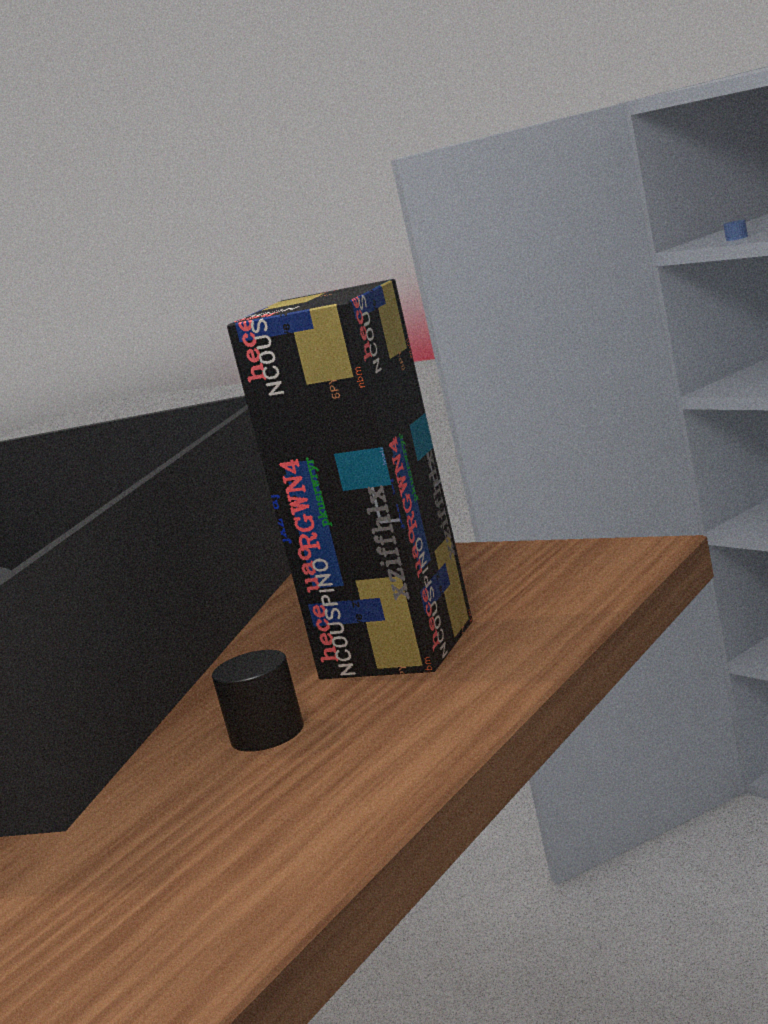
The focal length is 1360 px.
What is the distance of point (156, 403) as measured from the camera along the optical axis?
21.071ft

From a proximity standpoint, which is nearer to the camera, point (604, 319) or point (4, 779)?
point (4, 779)

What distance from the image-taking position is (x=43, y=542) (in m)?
1.051

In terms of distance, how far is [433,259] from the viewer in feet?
4.917

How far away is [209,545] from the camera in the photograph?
0.830 meters

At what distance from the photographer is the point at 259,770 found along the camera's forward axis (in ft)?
2.132

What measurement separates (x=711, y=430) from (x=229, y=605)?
100.3 cm

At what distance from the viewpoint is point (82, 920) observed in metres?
0.551

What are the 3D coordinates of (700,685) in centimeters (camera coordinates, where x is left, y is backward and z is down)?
(-40.6, -174.3, 22.2)

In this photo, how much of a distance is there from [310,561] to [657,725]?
1101 millimetres

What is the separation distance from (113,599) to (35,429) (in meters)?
6.023

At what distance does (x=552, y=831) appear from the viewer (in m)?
1.678

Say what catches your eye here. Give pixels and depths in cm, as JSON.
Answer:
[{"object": "box", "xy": [354, 480], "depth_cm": 69.6}]

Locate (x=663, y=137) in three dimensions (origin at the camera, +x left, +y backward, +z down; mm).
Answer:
(-330, -1606, -442)

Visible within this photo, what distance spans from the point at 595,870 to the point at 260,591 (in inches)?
38.24

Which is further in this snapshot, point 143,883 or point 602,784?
point 602,784

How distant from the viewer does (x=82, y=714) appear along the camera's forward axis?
26.11 inches
